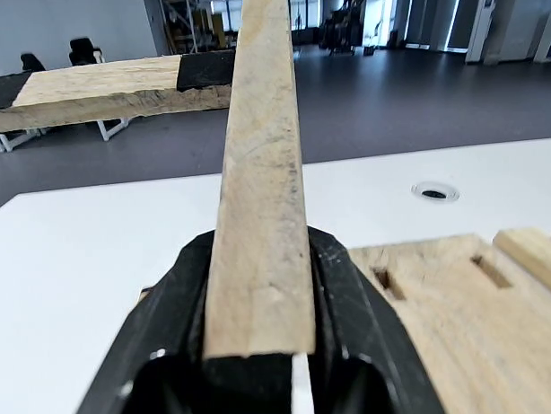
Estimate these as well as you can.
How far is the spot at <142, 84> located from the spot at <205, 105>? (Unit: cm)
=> approximately 3.2 centimeters
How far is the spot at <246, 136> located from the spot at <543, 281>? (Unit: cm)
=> approximately 31.3 centimeters
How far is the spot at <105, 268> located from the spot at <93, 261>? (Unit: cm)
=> approximately 2.6 centimeters
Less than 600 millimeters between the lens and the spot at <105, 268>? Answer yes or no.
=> yes
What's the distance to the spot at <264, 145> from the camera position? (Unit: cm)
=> approximately 8.0 centimeters
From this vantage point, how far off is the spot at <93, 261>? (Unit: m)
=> approximately 0.343 meters
